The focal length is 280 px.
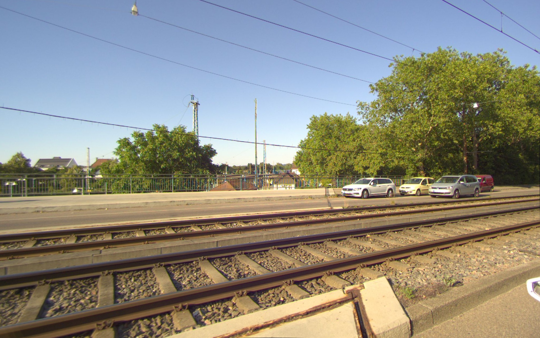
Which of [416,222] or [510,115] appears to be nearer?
[416,222]

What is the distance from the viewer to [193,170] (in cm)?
2331

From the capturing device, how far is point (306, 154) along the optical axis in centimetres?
6801

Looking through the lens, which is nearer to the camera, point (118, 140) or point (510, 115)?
point (118, 140)

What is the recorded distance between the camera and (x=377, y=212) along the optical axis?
29.9 feet

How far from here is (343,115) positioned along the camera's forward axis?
6423 cm

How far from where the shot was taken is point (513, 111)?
31.2m

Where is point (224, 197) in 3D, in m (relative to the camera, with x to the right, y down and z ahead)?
(-2.83, 1.48, 16.42)

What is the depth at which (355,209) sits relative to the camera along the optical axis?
1028 cm

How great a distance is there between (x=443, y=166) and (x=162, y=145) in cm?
3551

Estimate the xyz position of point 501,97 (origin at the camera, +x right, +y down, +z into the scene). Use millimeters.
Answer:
(26640, -8138, 32081)

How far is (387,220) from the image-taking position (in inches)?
311

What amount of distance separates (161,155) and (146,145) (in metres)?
1.62

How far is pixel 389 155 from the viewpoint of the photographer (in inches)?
1432

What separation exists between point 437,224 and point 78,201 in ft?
47.4

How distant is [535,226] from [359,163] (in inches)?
1006

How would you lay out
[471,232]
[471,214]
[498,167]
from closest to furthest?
[471,232] < [471,214] < [498,167]

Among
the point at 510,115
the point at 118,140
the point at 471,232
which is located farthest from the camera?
the point at 510,115

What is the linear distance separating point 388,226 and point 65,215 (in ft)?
34.6

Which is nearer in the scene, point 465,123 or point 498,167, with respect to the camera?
point 465,123

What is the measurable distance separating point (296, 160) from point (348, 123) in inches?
649

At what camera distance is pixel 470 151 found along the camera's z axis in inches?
1629

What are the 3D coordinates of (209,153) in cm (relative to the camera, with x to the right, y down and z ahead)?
(-616, -163, 2731)
